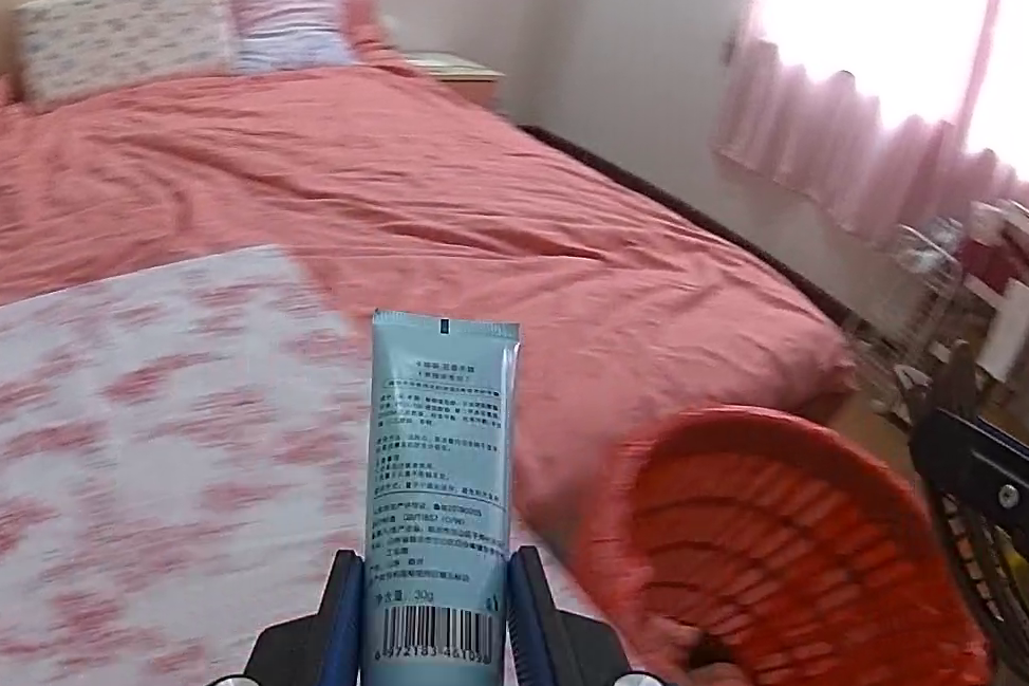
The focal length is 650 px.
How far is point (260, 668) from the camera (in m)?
0.084
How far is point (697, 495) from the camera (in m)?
0.434
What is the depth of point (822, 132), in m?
1.950
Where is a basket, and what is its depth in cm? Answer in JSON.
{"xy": [749, 527], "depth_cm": 45.4}
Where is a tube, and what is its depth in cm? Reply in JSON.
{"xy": [438, 488], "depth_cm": 12.4}
